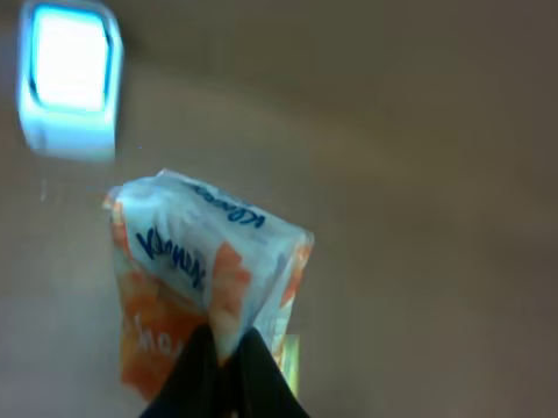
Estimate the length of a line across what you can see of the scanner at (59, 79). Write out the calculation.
Real size ≈ 9.3 cm
Edges: (18, 78), (120, 81)
Size in pixels = √((120 - 18)² + (81 - 78)²) = 102 px
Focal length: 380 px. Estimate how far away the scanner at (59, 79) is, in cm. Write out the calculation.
Depth = focal length · real size / size in pixels = 380 · 9.3 / 102 = 34.6 cm
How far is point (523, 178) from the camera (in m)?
0.534
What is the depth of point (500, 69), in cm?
57.9
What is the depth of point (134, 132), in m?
0.430
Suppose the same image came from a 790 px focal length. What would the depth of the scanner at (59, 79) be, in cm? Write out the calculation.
Depth = focal length · real size / size in pixels = 790 · 9.3 / 102 = 72.0 cm
